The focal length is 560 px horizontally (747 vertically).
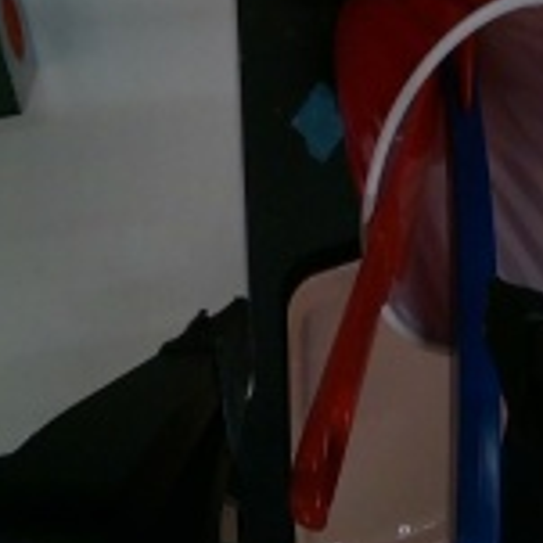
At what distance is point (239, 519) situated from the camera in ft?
1.209

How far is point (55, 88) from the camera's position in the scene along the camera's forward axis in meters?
0.253

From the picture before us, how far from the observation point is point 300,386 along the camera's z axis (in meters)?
0.351

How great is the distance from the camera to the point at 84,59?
0.249 meters

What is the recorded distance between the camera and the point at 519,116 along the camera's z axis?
0.222 metres

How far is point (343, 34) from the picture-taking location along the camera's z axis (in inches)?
9.49

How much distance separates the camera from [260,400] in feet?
1.158

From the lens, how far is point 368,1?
0.223 m

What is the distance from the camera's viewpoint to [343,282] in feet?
1.062
